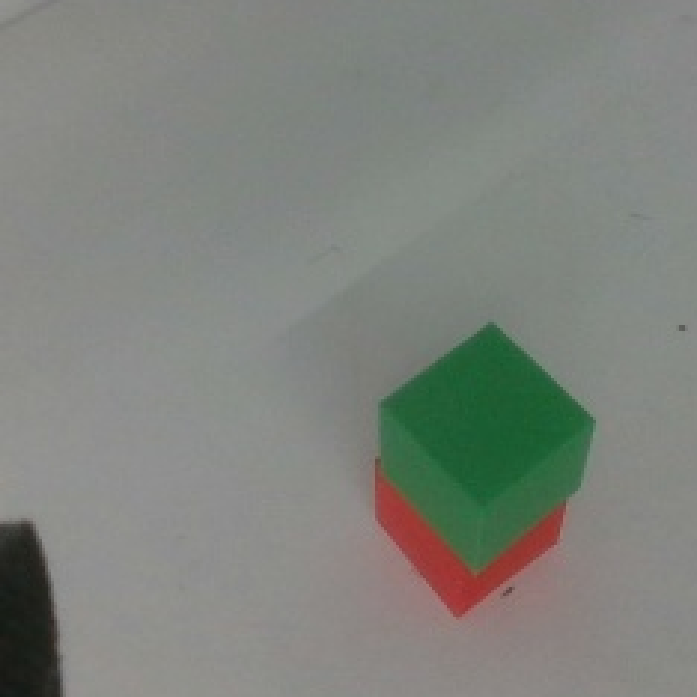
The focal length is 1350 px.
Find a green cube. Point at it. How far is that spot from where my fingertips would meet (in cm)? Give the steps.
Where the fingertips would meet: pixel (474, 616), depth ≈ 11.9 cm
Green cube: pixel (484, 427), depth ≈ 42.4 cm
Ahead = object depth − fingertip depth = 42.4 − 11.9 = 30.5 cm
Right of the fingertips ≈ 1.3 cm
Down from the fingertips ≈ 2.0 cm
Total distance = √(ahead² + right² + down²) = √(30.5² + 1.3² + 2.0²) = 30.6 cm
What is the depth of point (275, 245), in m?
0.621
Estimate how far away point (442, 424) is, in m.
0.425
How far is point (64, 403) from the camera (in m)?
0.565
